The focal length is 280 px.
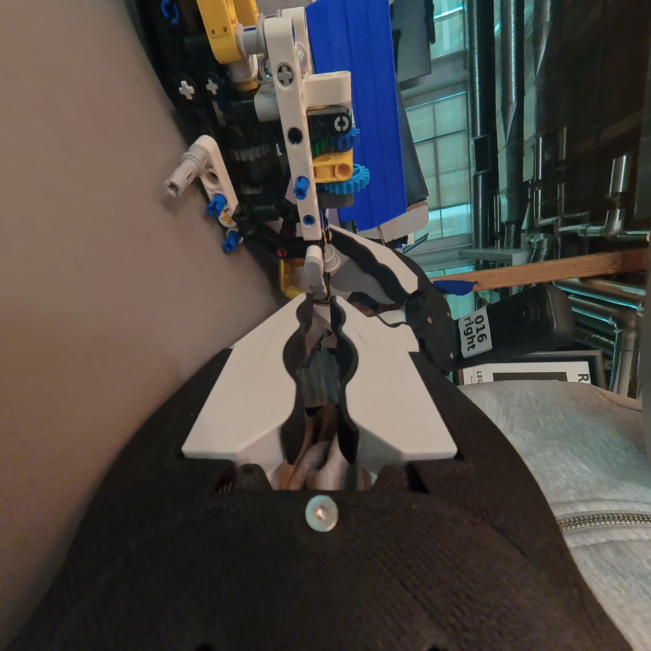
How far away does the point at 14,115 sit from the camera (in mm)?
55

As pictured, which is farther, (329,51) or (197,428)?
(329,51)

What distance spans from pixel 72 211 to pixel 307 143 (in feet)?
0.245

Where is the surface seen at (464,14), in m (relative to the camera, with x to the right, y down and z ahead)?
(2.465, -5.495, 4.898)

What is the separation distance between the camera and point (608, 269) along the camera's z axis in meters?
2.415

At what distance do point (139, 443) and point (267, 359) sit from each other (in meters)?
0.039

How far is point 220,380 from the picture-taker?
0.272ft

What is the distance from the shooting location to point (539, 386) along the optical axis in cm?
29.3

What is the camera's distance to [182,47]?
8.3 cm

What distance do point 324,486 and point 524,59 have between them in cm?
573.5

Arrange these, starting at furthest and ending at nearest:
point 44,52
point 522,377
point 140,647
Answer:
point 522,377, point 44,52, point 140,647

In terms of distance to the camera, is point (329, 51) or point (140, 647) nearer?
point (140, 647)

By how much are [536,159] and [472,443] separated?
5106 millimetres

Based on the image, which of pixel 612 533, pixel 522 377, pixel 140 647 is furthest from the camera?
pixel 522 377

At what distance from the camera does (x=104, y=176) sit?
0.236 ft

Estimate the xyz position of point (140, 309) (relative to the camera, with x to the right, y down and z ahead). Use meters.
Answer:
(-0.052, -0.004, 0.078)

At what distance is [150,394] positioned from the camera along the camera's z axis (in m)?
0.078

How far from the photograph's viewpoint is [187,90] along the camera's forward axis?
3.50 inches

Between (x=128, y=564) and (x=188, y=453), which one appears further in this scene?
(x=188, y=453)

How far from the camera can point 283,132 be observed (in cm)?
10.5

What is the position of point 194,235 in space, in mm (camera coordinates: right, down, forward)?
(-49, -34, 104)

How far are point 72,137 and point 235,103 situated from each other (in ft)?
0.171

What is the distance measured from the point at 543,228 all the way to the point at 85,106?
197.86 inches
